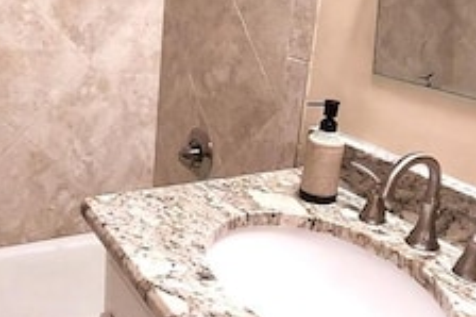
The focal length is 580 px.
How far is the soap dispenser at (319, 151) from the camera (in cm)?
101.9
